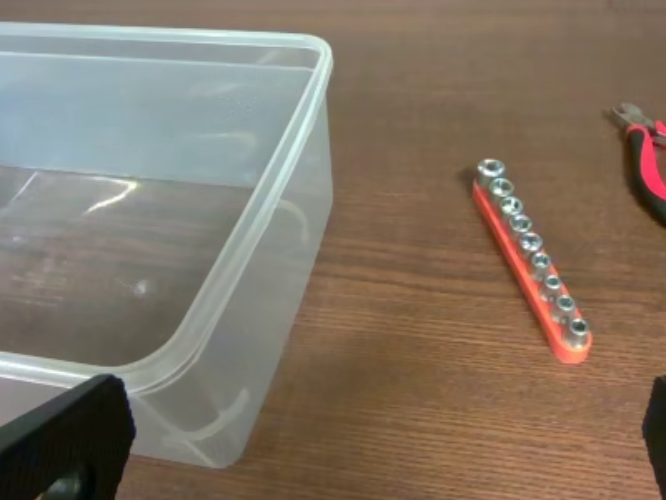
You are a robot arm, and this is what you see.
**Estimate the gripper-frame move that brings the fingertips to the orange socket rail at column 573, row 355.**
right 8.4 cm; down 8.9 cm; forward 11.9 cm

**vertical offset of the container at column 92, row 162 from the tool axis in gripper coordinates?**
down 5.1 cm

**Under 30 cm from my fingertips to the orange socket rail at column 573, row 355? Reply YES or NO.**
YES

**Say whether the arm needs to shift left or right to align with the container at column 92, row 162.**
left

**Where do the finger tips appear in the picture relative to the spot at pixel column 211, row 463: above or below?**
above

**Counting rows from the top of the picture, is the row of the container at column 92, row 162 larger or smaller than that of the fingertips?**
smaller

